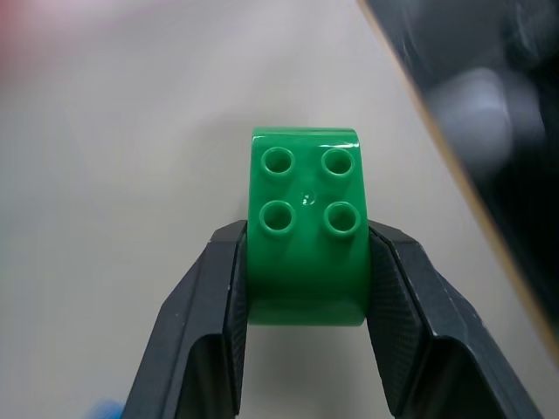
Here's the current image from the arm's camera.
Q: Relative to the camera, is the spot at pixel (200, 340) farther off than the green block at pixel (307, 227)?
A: no
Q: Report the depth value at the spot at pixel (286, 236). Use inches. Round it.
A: 3 inches
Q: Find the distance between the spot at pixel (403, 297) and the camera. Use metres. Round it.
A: 0.06 metres
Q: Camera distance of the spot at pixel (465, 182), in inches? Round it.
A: 6 inches
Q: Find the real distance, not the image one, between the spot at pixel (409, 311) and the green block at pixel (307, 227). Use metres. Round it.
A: 0.03 metres
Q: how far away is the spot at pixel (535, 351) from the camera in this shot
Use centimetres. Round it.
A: 10 centimetres
